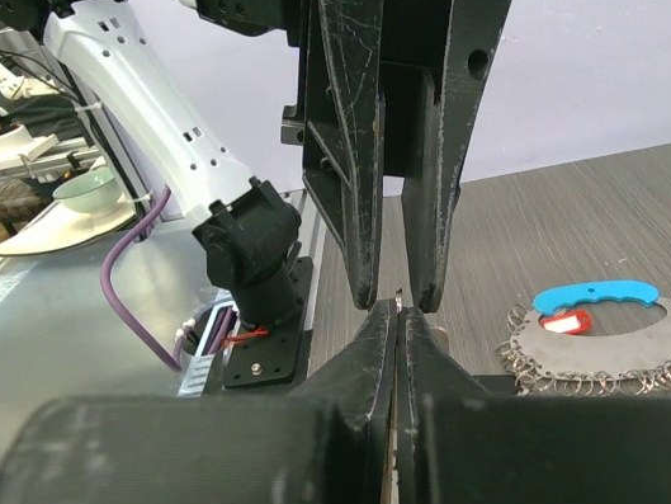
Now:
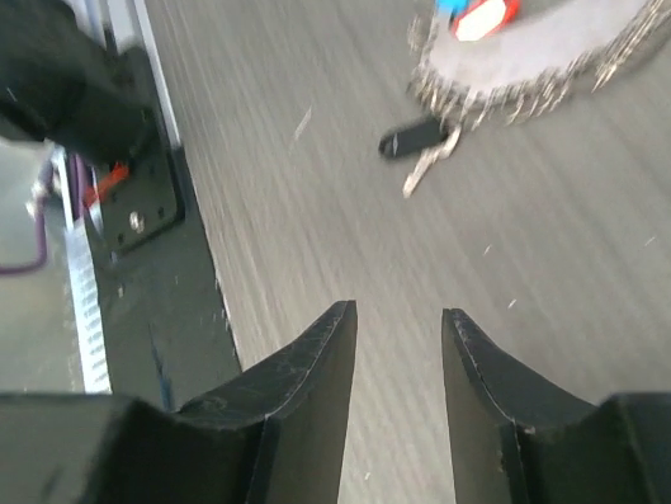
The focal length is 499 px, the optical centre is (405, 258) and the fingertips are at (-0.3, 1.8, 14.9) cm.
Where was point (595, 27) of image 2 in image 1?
[642, 356]
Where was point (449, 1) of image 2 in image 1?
[541, 308]
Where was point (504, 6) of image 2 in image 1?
[579, 323]
